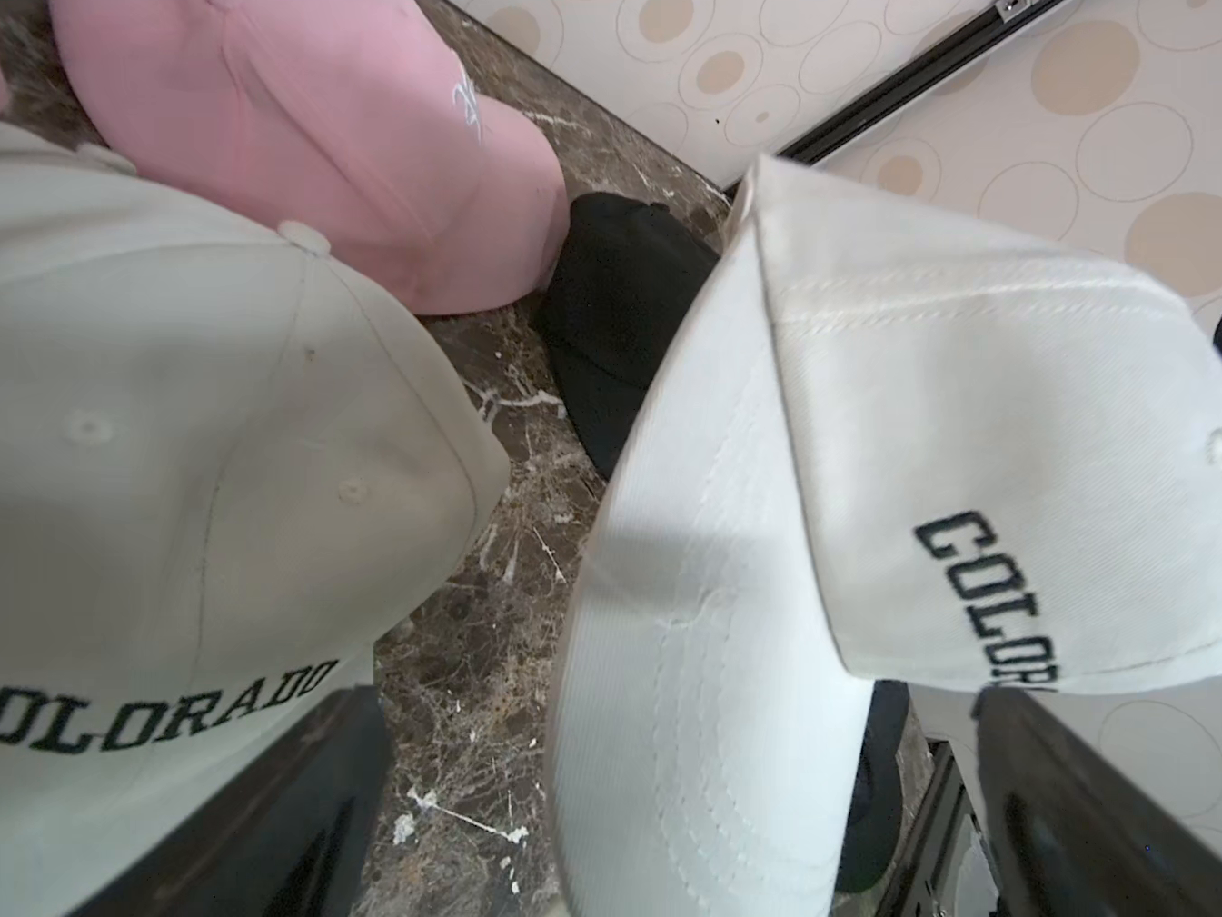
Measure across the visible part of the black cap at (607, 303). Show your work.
Actual span ≈ 14.7 cm
Edge pixels: (562, 395), (658, 204)
Span in the image = √((658 − 562)² + (395 − 204)²) = 214 px
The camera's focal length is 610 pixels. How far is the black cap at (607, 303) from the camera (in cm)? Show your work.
Depth = focal length × actual span / span in the image = 610 × 14.7 / 214 = 41.9 cm
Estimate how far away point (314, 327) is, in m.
0.17
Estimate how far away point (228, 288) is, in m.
0.15
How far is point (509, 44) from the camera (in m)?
0.54
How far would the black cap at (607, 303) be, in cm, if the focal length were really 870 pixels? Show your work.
Depth = focal length × actual span / span in the image = 870 × 14.7 / 214 = 59.8 cm
